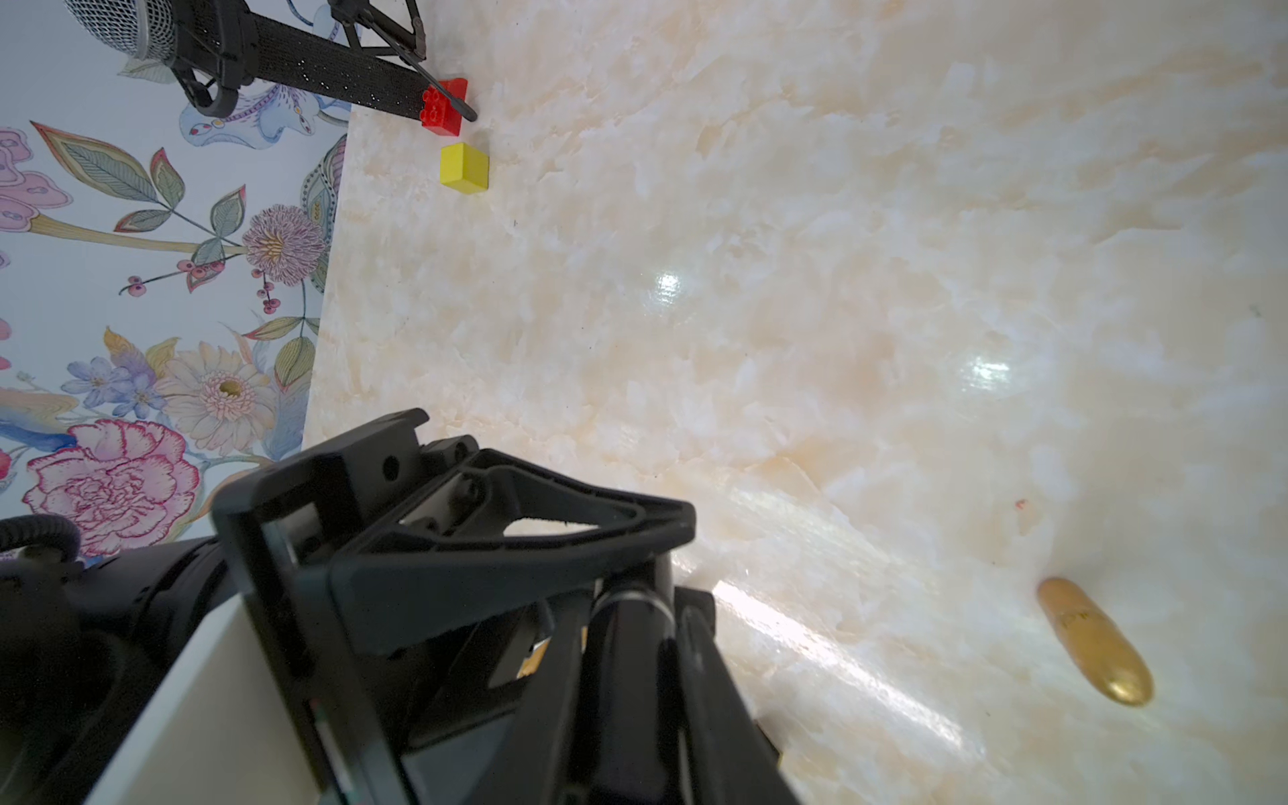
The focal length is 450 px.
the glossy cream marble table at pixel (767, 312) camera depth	10.9 inches
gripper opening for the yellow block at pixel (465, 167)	1.6 inches
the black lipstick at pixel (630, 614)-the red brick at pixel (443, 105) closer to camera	the black lipstick
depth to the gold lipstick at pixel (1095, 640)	6.4 inches
